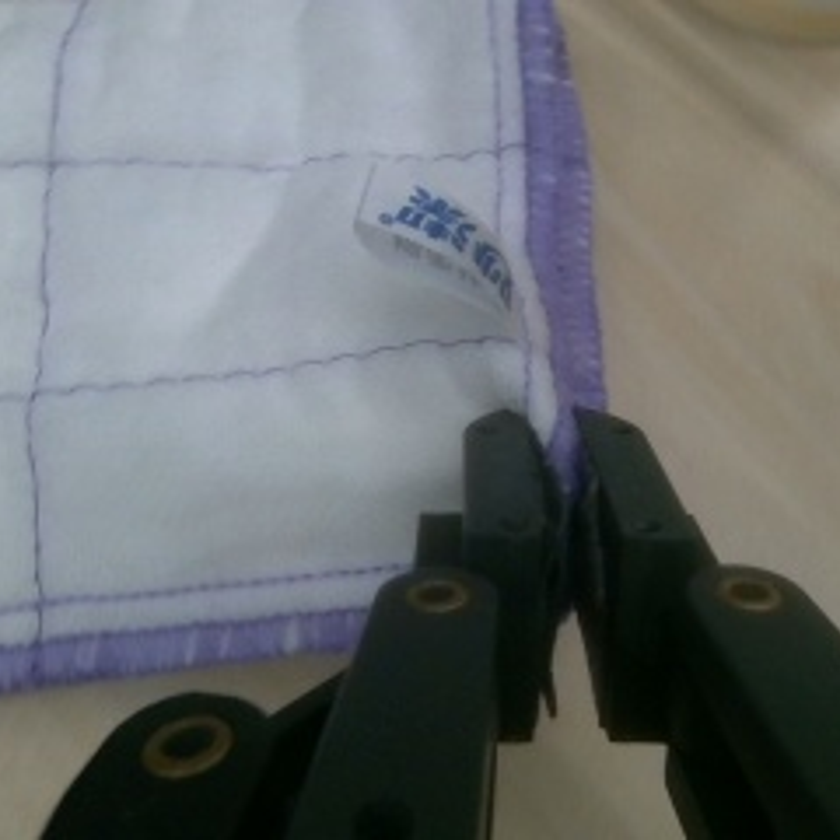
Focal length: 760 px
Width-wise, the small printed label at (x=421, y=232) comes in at 1.1 centimetres.
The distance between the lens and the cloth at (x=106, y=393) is 11.6 centimetres.
